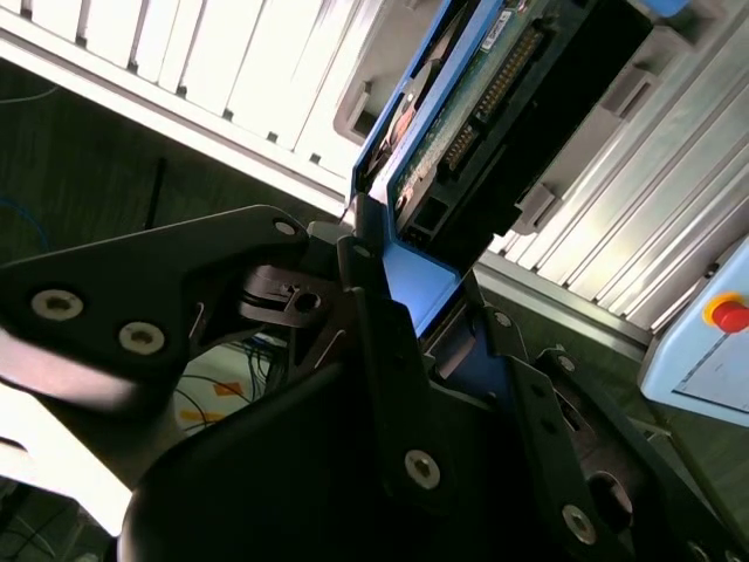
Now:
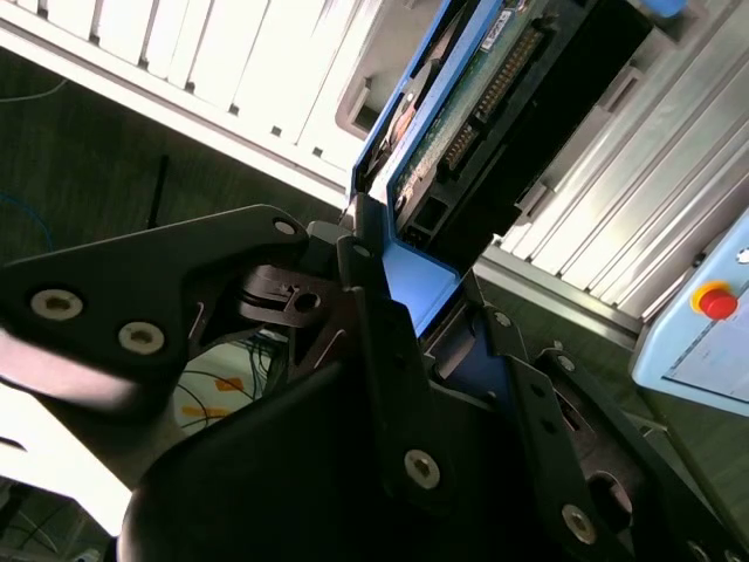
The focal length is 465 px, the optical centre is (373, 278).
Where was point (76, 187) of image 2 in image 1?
[73, 190]
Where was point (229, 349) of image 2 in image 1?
[228, 353]
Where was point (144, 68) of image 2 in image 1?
[134, 72]
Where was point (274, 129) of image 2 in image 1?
[270, 135]
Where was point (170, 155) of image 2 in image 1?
[167, 157]
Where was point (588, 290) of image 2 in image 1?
[595, 301]
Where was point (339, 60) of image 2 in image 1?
[338, 63]
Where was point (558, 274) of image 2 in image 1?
[565, 285]
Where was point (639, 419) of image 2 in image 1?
[643, 424]
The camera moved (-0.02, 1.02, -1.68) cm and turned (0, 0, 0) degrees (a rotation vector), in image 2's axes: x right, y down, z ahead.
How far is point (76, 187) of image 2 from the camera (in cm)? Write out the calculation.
Match in image 1: (73, 190)
Lens distortion: small
Corrected for the turn = (73, 190) rotated by (0, 0, 0) degrees = (73, 190)
Disparity in x = 73 - 76 = -3 px, too small to triangulate
Depth ≈ 131.4 cm
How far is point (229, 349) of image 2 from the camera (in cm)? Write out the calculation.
Match in image 1: (228, 353)
Lens distortion: small
Corrected for the turn = (228, 353) rotated by (0, 0, 0) degrees = (228, 353)
Disparity in y = 353 - 349 = 4 px, too small to triangulate
Depth ≈ 142.4 cm
